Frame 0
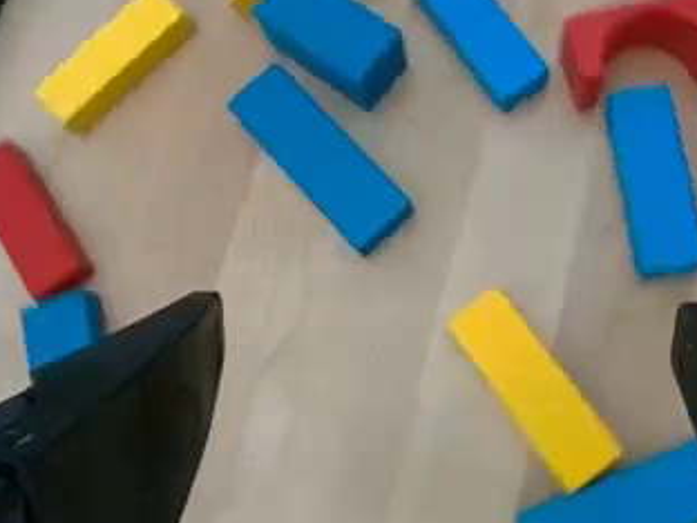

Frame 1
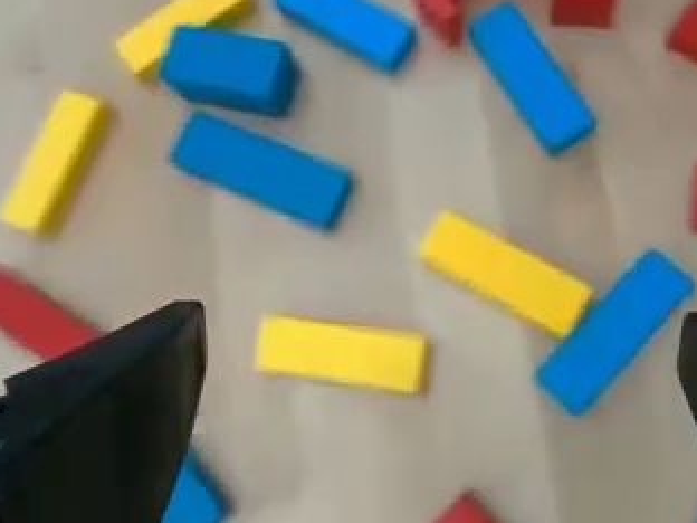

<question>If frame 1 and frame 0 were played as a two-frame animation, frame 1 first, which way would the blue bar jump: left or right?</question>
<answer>left</answer>
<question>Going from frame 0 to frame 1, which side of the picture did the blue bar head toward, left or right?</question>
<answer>right</answer>
